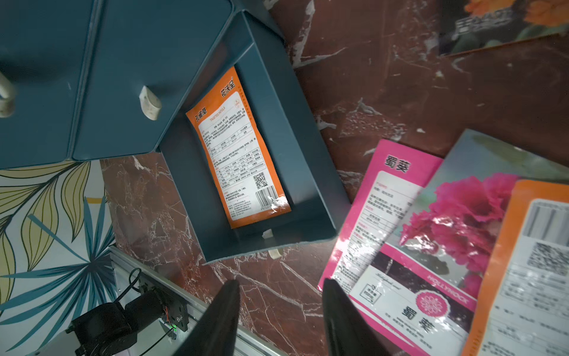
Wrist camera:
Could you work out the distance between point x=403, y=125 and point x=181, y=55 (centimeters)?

~18.9 centimeters

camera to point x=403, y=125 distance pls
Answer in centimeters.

~17.0 centimeters

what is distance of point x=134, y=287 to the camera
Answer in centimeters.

~54.6 centimeters

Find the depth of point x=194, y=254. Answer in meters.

~0.382 meters

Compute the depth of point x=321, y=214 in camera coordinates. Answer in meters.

~0.222 meters

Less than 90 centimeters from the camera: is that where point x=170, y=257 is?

yes

